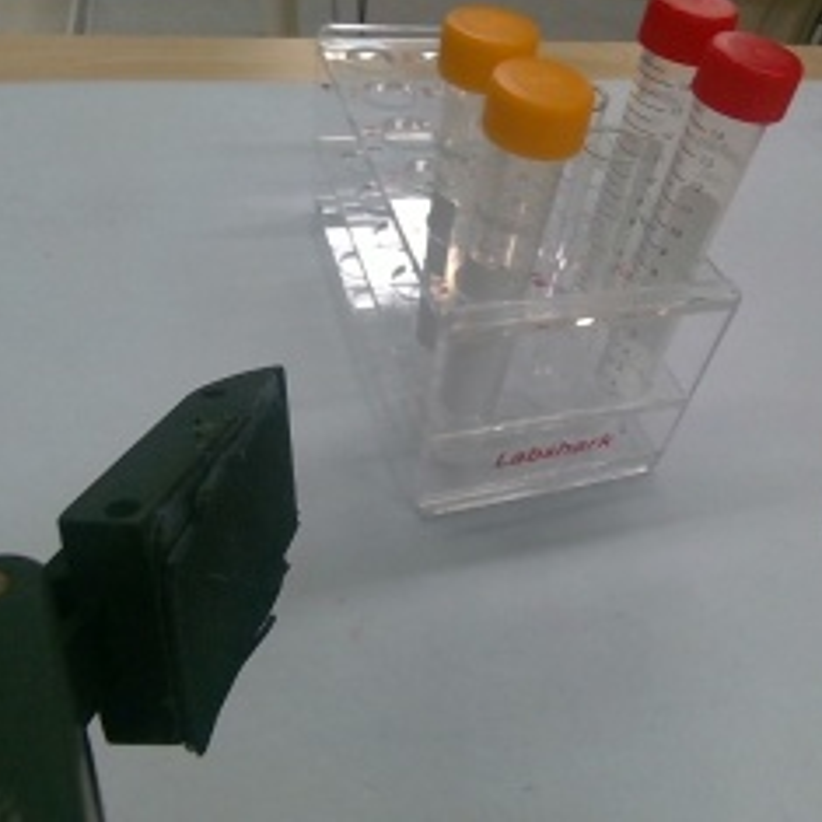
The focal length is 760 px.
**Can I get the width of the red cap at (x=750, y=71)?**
Somewhere near 19 mm.

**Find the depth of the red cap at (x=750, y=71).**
Looks like 153 mm.

